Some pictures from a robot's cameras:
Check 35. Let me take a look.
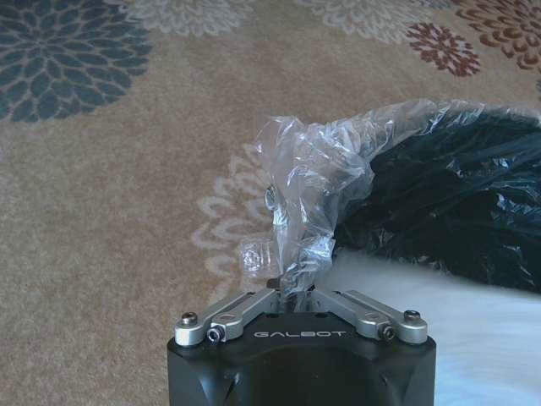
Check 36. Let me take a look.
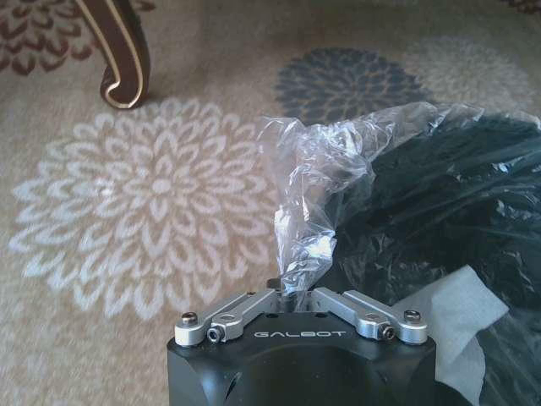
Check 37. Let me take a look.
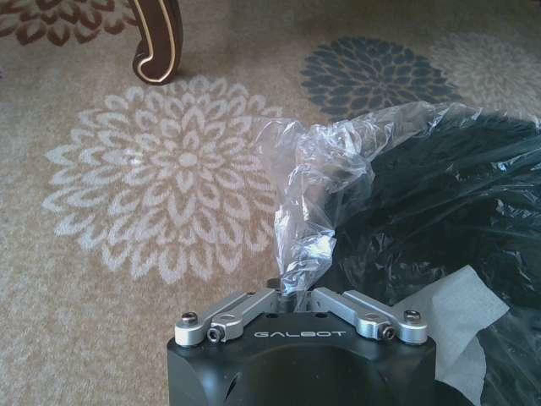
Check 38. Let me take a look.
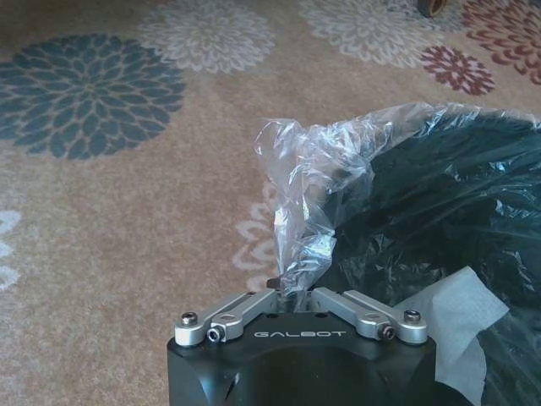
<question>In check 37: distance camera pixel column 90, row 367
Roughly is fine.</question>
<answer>About 0.41 metres</answer>
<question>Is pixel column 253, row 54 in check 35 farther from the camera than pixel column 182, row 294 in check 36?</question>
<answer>Yes</answer>
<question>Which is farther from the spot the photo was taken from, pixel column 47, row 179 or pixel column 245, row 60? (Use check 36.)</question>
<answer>Pixel column 245, row 60</answer>
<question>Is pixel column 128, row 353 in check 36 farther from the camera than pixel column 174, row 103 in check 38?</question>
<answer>No</answer>
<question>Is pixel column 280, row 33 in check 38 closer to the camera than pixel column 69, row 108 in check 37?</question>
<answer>No</answer>
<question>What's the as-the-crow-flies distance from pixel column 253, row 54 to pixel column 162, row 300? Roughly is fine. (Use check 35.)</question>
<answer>About 0.54 metres</answer>
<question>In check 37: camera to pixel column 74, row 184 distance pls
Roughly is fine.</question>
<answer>About 0.53 metres</answer>
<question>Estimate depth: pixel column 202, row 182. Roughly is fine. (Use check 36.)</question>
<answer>About 0.58 metres</answer>
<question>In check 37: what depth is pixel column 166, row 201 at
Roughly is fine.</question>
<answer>About 0.54 metres</answer>
